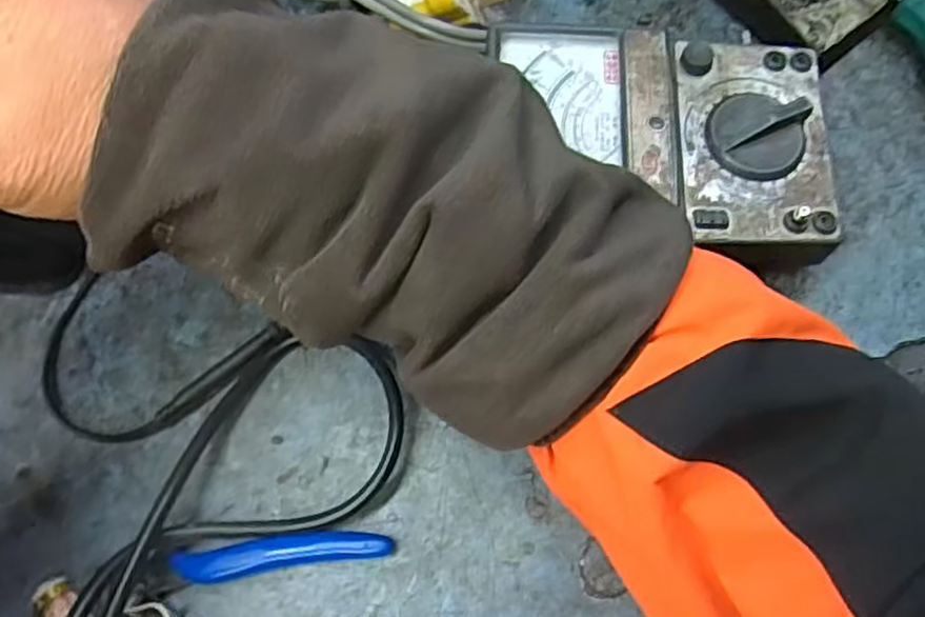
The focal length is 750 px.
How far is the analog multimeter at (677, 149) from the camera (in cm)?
36.7
